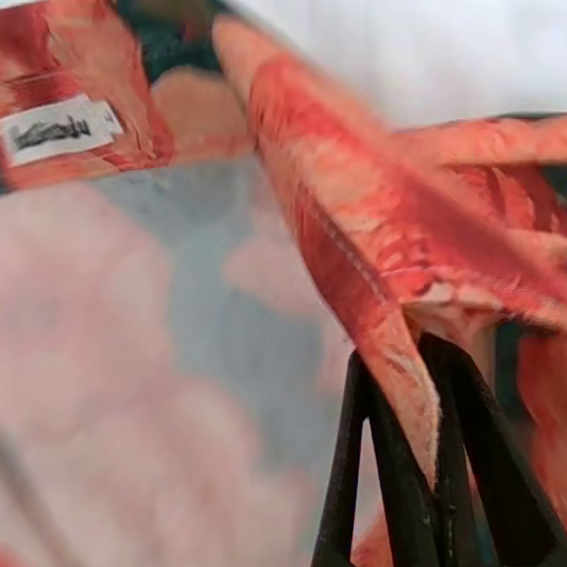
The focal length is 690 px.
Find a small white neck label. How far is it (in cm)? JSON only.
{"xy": [70, 126], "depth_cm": 23.9}
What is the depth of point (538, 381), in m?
0.190
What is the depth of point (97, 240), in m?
0.239
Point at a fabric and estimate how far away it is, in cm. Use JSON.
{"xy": [9, 394], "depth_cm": 23.0}
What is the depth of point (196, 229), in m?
0.232
